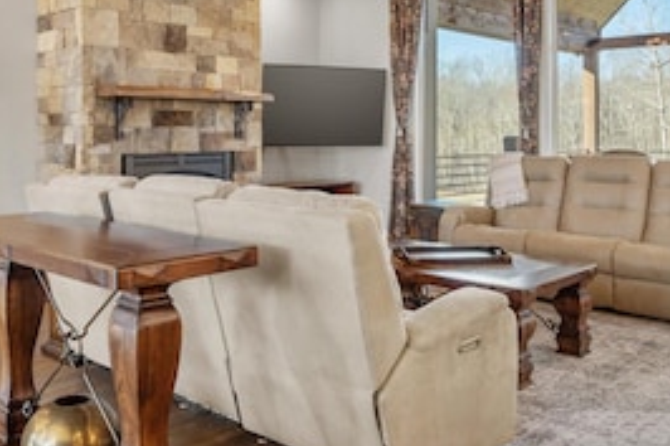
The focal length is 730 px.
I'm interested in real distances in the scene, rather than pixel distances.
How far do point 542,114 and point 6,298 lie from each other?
5340mm

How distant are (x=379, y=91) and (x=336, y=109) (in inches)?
22.1

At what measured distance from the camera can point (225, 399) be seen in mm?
3063

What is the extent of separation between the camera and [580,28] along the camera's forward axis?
6.80 metres

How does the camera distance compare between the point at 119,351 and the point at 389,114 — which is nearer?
the point at 119,351

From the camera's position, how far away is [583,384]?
384cm

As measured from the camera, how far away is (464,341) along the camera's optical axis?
8.74 ft

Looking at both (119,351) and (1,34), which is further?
(1,34)

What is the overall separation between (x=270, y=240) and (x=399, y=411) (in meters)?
0.68

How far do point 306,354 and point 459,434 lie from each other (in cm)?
65

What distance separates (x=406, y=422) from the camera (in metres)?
2.51

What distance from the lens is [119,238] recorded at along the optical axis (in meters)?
2.56

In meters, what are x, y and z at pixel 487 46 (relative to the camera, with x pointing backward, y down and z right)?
(-7.50, -1.85, 1.57)

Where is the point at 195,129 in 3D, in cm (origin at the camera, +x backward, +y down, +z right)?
(-641, -85, -126)

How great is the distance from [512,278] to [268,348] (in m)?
1.72

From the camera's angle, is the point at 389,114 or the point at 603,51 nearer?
the point at 603,51

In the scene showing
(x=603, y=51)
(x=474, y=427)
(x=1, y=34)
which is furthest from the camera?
(x=603, y=51)

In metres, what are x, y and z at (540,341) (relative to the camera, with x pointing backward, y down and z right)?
(-4.56, 0.67, 1.20)

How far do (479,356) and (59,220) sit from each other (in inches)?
69.8

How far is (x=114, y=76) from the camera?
5681mm

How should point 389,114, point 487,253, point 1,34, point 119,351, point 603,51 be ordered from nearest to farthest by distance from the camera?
point 119,351 < point 487,253 < point 1,34 < point 603,51 < point 389,114

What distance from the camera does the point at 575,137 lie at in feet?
22.7

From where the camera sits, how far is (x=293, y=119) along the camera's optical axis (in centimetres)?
761
